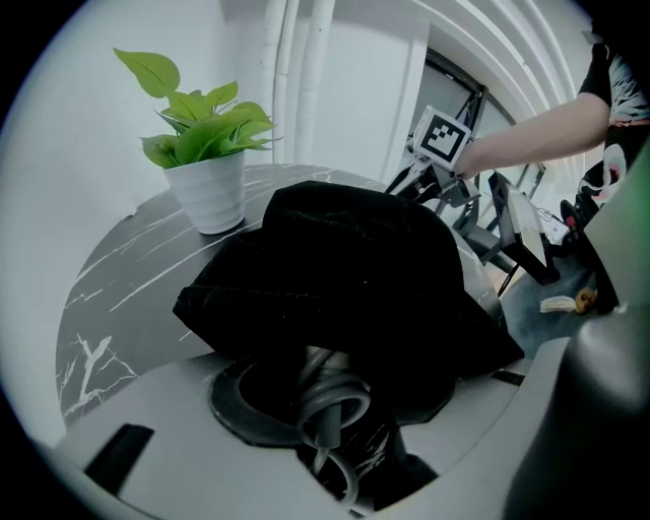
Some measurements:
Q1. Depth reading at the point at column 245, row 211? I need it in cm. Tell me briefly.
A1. Roughly 23.3 centimetres.

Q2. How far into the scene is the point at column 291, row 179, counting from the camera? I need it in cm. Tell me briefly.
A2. Depth: 37.3 centimetres.

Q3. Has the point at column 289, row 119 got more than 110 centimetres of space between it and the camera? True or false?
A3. false

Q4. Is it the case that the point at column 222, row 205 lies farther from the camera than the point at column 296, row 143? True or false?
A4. false

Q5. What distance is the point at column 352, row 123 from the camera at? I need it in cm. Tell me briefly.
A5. Approximately 69.8 centimetres.

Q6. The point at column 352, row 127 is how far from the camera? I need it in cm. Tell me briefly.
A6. Somewhere near 71.6 centimetres.

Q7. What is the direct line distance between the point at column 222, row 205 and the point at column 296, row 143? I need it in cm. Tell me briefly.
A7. Around 65.7 centimetres.

